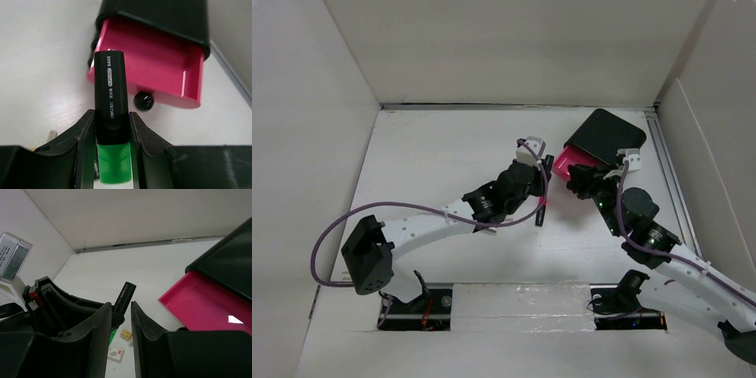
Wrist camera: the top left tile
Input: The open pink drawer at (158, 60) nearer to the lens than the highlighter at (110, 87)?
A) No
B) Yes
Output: A)
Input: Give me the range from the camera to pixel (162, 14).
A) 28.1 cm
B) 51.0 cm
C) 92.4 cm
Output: A)
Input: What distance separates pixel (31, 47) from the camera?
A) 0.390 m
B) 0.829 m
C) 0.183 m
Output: A)
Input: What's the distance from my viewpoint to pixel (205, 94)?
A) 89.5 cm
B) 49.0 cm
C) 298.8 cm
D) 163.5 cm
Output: B)
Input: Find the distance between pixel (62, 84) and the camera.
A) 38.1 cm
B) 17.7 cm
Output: A)
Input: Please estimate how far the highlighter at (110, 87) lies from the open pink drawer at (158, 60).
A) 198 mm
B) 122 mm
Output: A)
